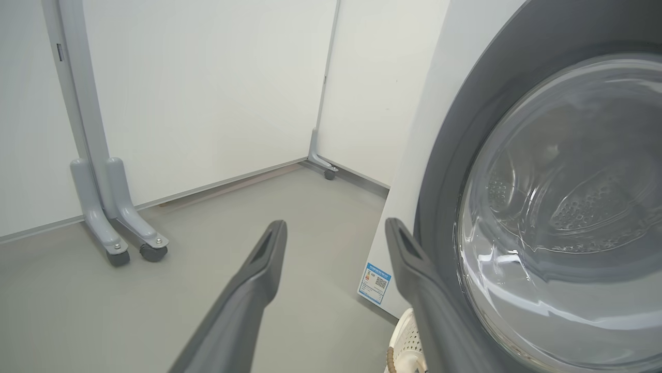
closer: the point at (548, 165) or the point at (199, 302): the point at (548, 165)
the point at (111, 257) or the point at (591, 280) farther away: the point at (111, 257)
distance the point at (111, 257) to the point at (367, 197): 0.933 m
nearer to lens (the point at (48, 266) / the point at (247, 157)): the point at (48, 266)
